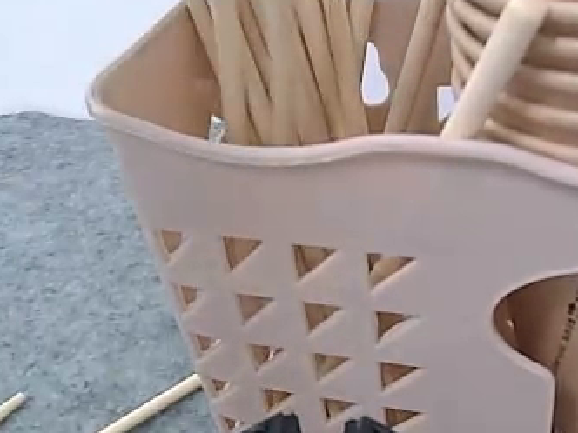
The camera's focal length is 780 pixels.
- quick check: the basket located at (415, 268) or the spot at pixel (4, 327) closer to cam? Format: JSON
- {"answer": "basket located at (415, 268)"}
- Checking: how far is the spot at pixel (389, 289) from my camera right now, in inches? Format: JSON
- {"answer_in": 6.3}
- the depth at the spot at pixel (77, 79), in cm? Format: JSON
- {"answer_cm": 51.3}
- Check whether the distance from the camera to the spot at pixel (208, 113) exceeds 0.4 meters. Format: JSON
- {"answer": false}
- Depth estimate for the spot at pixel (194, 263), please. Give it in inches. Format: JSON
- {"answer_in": 6.9}
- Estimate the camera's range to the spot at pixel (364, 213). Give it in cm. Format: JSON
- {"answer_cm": 14.7}
